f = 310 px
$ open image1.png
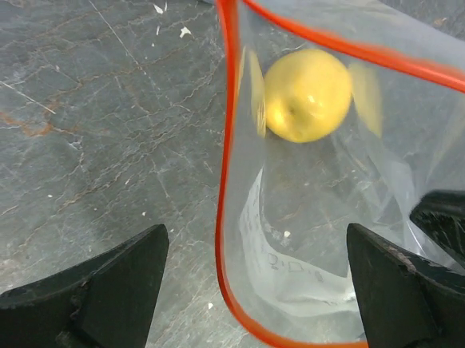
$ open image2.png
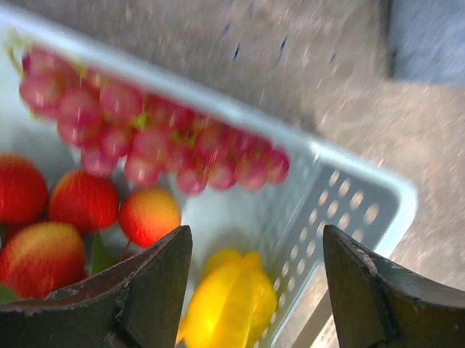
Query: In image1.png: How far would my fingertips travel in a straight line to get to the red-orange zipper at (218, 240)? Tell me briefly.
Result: 12.9 centimeters away.
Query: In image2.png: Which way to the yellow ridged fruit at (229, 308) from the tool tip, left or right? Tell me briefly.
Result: Looks like left.
